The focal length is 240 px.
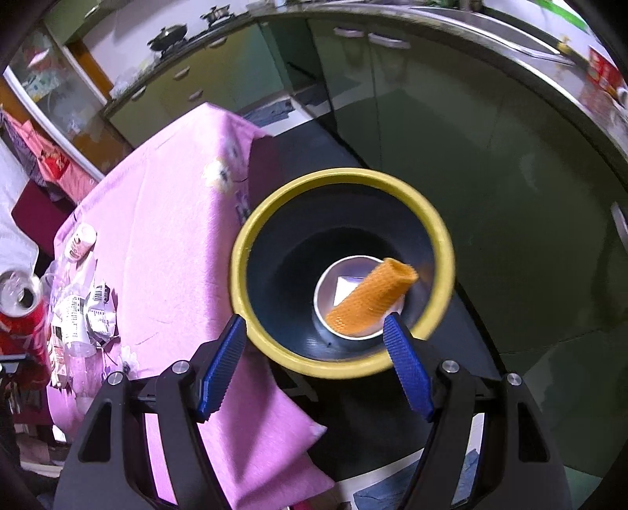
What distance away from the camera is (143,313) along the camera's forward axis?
21.4 cm

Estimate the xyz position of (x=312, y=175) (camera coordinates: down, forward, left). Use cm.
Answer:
(-10.1, 28.2, 0.0)

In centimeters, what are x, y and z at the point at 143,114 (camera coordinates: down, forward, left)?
(-104.4, 119.4, 122.4)

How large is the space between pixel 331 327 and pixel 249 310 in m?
0.148

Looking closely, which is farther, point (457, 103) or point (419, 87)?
point (419, 87)

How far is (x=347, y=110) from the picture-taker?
0.846 metres

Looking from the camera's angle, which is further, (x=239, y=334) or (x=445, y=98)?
(x=445, y=98)

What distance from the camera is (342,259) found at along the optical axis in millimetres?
368

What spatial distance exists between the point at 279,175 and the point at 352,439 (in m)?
0.867

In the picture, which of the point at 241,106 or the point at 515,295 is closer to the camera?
the point at 515,295

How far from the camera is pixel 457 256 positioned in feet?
2.104

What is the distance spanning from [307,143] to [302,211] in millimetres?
1157

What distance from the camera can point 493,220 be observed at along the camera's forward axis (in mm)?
408

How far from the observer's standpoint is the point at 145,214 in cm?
28.3

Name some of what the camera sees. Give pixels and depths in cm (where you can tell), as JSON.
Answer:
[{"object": "orange mesh sleeve", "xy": [369, 302]}, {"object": "white round tub", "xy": [326, 290], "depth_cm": 37.2}, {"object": "small white bottle", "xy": [81, 239]}, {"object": "pink-covered table", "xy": [165, 204], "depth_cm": 27.4}, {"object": "can", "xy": [20, 314]}]

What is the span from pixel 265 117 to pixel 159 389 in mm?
1885

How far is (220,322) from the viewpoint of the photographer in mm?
206

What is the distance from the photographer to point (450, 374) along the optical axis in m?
0.066
